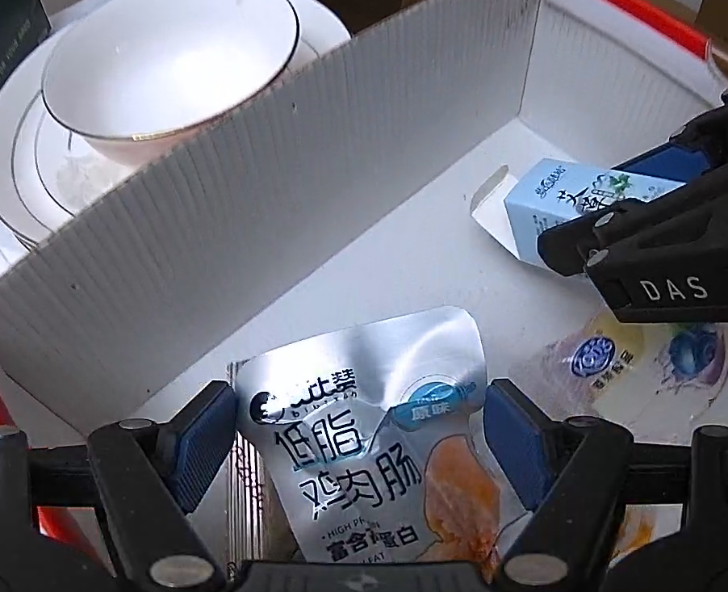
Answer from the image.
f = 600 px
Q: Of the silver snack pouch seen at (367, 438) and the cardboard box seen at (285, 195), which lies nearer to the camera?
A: The silver snack pouch sits closer.
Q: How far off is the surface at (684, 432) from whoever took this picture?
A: I'd estimate 0.190 m.
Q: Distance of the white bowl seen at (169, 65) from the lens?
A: Estimated at 0.267 m.
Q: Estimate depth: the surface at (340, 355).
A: Roughly 0.156 m from the viewpoint.
